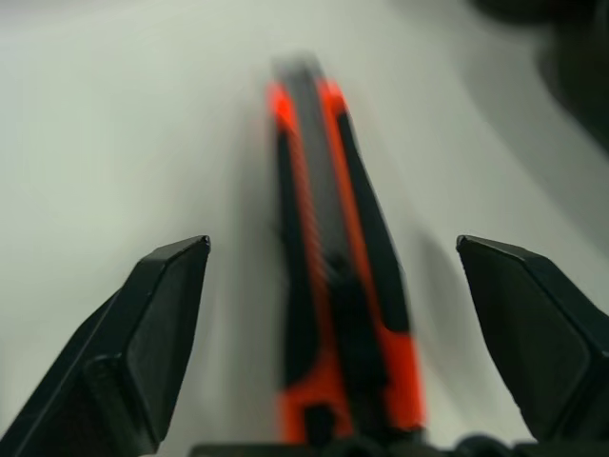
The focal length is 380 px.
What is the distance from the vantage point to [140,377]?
0.06 meters

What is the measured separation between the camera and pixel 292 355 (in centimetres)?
9.0

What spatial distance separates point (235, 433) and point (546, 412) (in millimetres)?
71

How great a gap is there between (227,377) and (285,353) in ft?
0.07

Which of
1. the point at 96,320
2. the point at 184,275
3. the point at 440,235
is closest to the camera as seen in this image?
the point at 96,320

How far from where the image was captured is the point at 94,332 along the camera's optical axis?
62 mm

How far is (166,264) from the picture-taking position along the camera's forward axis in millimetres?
77

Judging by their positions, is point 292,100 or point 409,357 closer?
point 409,357

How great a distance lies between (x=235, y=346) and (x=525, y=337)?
7.1 cm

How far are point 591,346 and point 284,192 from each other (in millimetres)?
83

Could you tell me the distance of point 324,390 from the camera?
8.6cm

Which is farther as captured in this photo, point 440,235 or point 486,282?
point 440,235

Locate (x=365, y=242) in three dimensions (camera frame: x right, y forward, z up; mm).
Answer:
(17, 105, -4)

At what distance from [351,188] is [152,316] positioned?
68 mm

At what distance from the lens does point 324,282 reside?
0.10m

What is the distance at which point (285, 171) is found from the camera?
0.393 ft

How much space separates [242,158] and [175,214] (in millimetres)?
31

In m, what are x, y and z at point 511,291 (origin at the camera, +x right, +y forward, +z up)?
(0.044, 0.078, -0.013)

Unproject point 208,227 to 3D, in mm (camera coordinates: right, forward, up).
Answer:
(-31, 123, 1)

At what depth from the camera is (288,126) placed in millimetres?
127

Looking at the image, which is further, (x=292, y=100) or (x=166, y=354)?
(x=292, y=100)

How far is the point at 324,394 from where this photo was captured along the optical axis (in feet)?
0.28

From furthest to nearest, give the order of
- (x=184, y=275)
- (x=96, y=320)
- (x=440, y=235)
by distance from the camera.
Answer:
(x=440, y=235) → (x=184, y=275) → (x=96, y=320)
